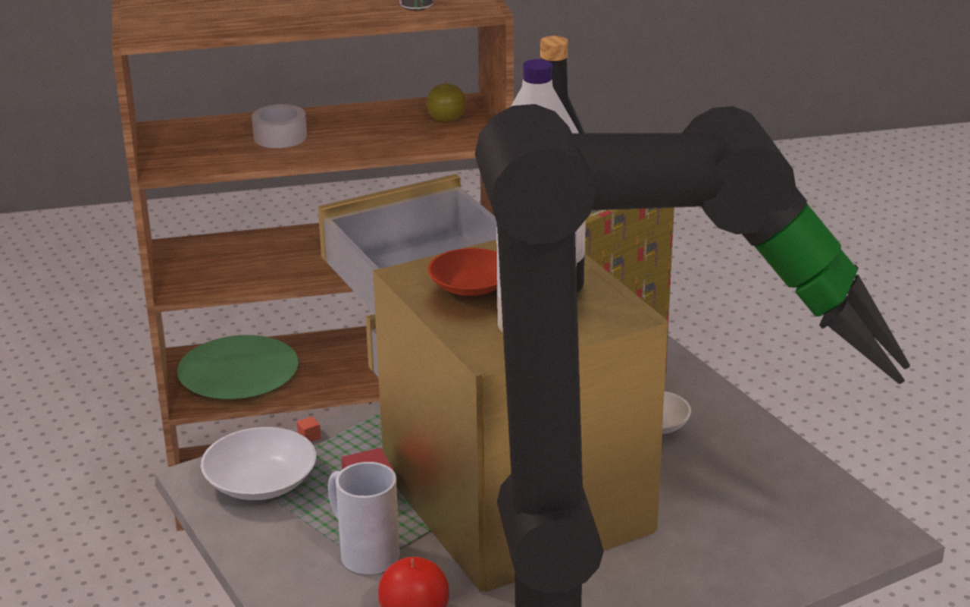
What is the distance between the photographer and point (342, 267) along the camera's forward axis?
2.121 meters

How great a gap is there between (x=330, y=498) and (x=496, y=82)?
4.693 ft

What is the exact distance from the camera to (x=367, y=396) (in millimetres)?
3405

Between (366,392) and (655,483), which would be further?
(366,392)

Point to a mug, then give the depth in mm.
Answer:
[366,516], 1881 mm

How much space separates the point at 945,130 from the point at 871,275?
41.37 inches

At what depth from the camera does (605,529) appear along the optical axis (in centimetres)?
194.1

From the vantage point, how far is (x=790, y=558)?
6.376 ft

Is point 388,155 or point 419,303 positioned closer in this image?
point 419,303

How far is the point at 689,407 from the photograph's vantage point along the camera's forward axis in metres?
2.182

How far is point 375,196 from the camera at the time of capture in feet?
7.102

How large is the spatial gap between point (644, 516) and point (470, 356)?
13.38 inches

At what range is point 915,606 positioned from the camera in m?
3.236

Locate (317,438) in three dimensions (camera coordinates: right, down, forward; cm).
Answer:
(-22.4, 18.0, 216.9)

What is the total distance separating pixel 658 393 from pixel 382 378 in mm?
356

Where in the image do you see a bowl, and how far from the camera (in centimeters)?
(258, 463), 211.5 centimeters

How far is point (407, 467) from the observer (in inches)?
79.35

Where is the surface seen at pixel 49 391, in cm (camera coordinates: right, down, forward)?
(-106.0, 21.3, 396.2)

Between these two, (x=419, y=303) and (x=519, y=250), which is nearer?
(x=519, y=250)
